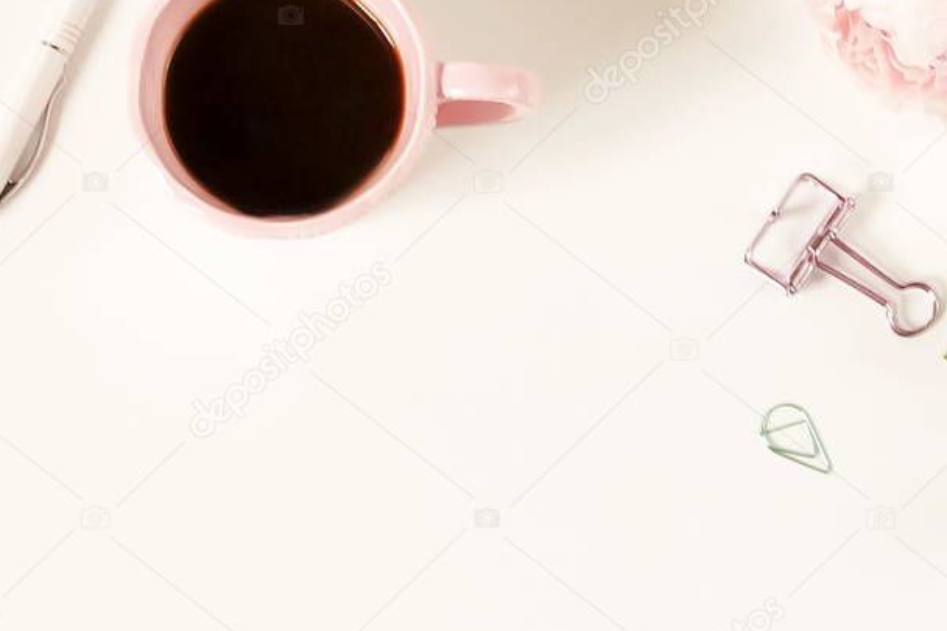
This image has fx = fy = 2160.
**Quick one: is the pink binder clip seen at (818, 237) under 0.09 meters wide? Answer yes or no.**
yes

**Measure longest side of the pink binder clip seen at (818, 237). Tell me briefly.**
The maximum extent of the pink binder clip seen at (818, 237) is roughly 0.064 meters.

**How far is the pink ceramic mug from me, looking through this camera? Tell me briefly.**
Along the camera's viewing axis, the pink ceramic mug is 0.628 meters out.

